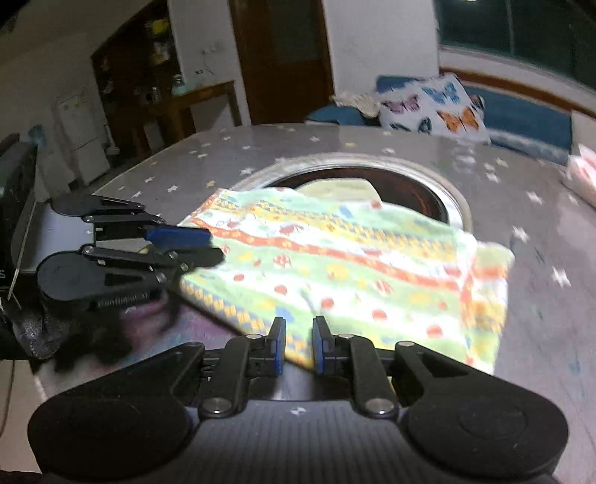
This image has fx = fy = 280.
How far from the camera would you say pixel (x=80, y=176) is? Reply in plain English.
Pixel (x=80, y=176) is at a depth of 3.04 m.
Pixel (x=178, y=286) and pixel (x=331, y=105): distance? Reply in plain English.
In the real scene, pixel (x=178, y=286) and pixel (x=331, y=105) are separated by 1.46 m, point to point.
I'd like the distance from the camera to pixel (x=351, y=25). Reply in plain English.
The depth at pixel (x=351, y=25) is 1.40 m.
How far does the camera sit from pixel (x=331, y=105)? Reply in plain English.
Looking through the camera, pixel (x=331, y=105) is about 1.35 m away.
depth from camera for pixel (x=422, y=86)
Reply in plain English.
The distance between the lens and pixel (x=422, y=86) is 1.24 m.
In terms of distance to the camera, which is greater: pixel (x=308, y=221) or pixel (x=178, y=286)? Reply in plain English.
As for pixel (x=308, y=221) and pixel (x=178, y=286), the farther away is pixel (x=308, y=221).
